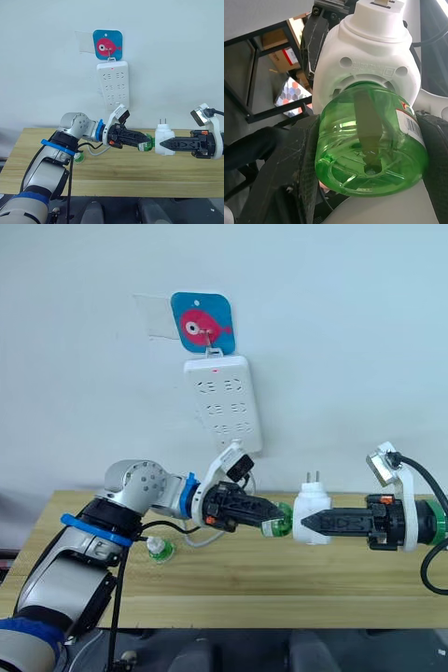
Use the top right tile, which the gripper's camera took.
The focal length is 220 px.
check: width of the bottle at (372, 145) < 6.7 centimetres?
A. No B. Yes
B
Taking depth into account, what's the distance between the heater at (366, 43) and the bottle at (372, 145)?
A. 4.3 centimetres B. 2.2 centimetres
A
